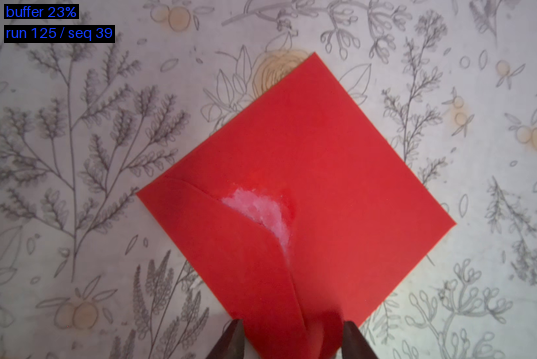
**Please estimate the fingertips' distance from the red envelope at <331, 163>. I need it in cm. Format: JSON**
{"result_cm": 7.0}

